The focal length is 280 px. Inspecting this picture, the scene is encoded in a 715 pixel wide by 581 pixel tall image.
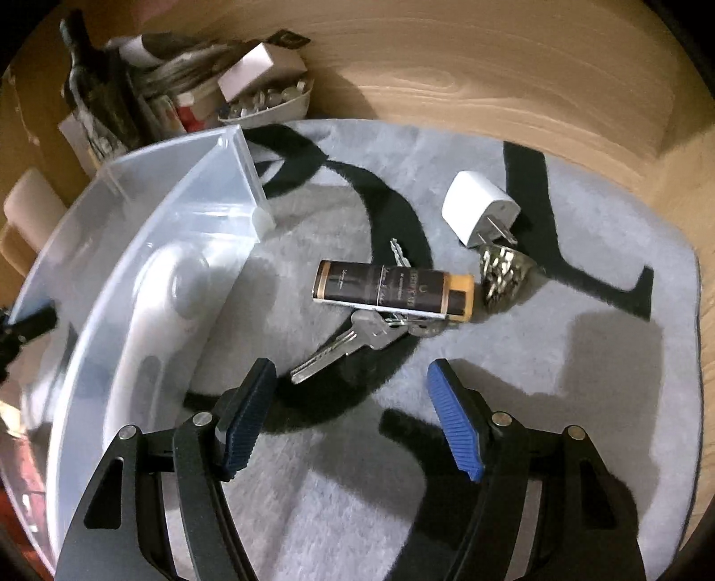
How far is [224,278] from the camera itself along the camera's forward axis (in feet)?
0.500

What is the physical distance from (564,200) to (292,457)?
25.3 cm

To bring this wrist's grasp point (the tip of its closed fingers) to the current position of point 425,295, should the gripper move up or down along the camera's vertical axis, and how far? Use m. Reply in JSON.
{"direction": "up", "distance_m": 0.037}

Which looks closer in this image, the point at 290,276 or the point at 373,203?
the point at 290,276

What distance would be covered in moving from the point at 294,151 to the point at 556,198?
0.752ft

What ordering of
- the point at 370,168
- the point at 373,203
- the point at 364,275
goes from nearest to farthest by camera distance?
the point at 364,275
the point at 373,203
the point at 370,168

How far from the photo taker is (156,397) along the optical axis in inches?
4.31

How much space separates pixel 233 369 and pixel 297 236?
0.091 meters

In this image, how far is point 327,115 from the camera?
292mm

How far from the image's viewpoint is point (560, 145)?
0.679 feet

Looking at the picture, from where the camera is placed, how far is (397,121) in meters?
0.274

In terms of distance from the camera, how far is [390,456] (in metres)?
0.103

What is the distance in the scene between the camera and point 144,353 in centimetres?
10.7

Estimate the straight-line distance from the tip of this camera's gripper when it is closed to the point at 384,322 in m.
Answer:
0.029

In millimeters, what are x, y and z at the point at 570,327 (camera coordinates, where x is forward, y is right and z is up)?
(118, 125, -17)

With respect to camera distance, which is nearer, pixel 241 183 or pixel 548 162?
pixel 241 183

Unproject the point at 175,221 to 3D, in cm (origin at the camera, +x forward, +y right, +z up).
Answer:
(10.1, -7.7, 3.3)

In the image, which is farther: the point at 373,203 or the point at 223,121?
the point at 223,121

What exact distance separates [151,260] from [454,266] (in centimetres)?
16.7

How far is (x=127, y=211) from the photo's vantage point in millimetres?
186

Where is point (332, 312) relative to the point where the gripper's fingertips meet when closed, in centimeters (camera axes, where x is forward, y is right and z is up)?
(1.2, -1.0, 2.8)

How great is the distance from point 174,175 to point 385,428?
0.660ft

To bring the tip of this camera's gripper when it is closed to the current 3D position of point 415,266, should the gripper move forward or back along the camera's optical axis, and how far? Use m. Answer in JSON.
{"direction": "forward", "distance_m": 0.021}

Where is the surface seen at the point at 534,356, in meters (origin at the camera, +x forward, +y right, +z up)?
(0.115, 0.094, -0.031)

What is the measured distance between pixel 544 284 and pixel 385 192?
122 mm

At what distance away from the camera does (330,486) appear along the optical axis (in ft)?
0.323

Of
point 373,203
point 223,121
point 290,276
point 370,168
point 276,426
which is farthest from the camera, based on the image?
point 223,121
